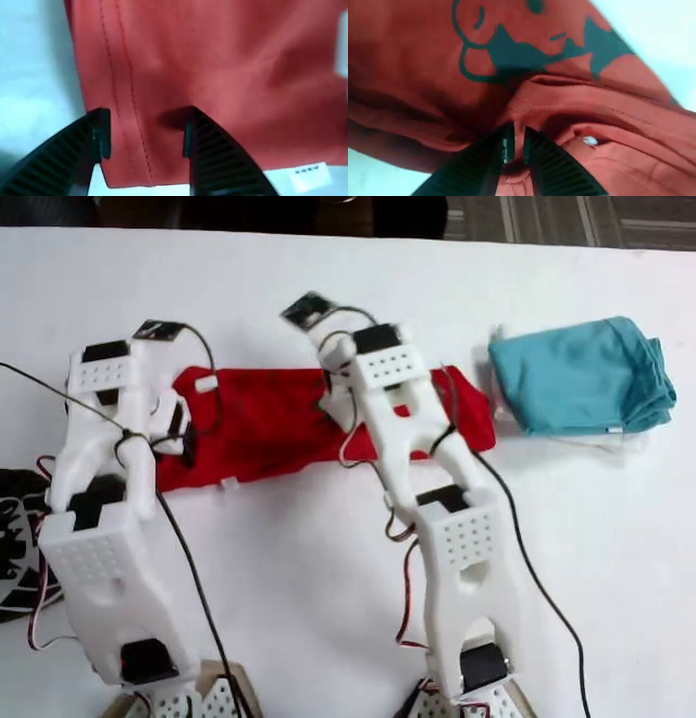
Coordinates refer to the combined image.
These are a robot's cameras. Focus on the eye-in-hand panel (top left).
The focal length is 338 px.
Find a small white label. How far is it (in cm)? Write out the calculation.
Position in the image: (309, 176)
Endpoints: (292, 183), (328, 171)
Size in pixels = sqrt((328 - 292)^2 + (183 - 171)^2) = 38 px
Real size: about 1.7 cm
Depth = focal length * real size / size in pixels = 338 * 1.7 / 38 = 15.1 cm
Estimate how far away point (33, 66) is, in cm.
12.4
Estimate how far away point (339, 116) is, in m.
0.138
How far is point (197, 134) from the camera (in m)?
0.112
